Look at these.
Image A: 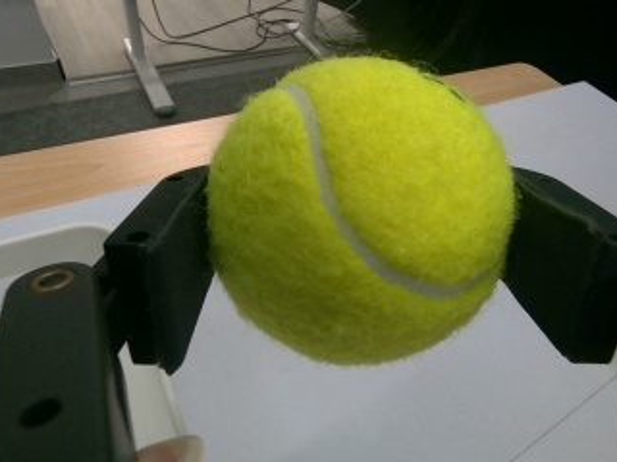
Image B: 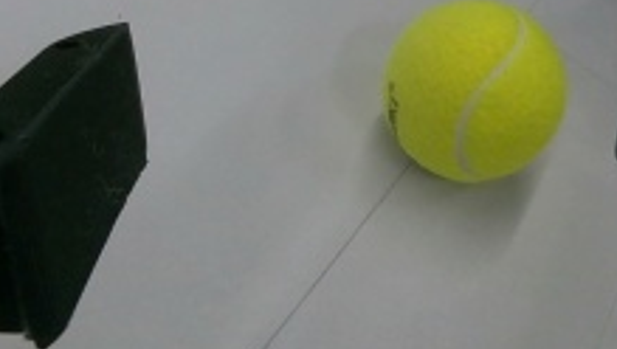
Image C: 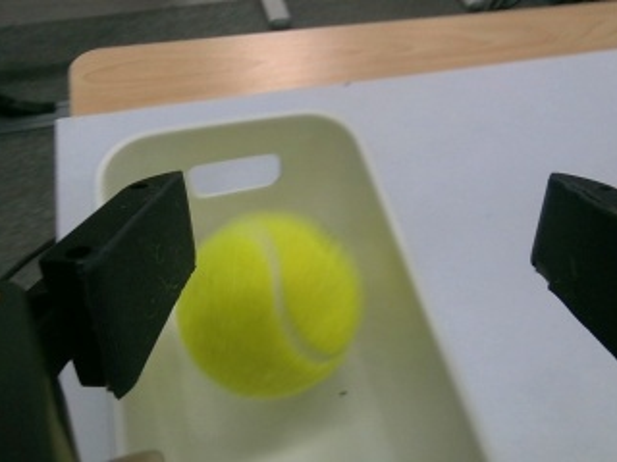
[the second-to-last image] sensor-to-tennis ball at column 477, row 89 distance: 19.3 cm.
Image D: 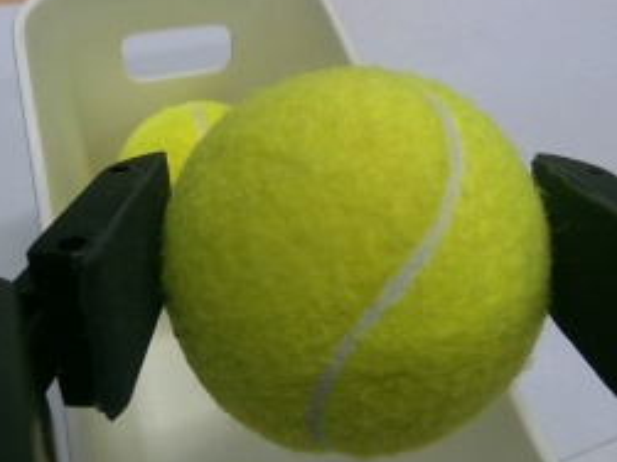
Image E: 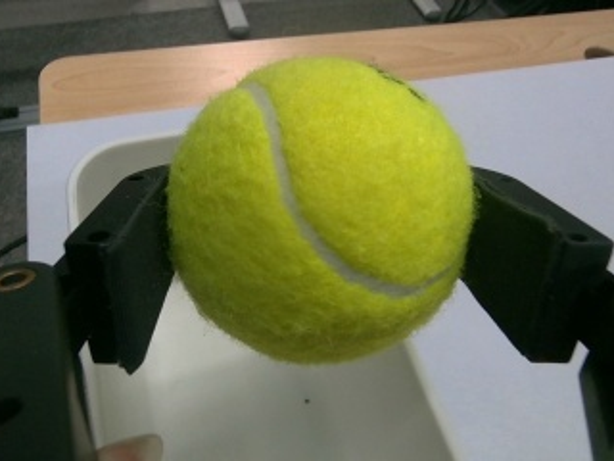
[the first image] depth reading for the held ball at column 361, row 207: 7.3 cm.
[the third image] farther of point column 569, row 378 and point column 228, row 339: Point column 569, row 378.
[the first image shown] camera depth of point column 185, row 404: 24.4 cm.
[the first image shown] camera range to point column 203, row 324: 27.8 cm.
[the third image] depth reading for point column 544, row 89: 34.1 cm.
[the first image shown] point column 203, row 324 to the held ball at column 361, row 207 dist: 22.9 cm.
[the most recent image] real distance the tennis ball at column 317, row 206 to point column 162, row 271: 4.4 cm.
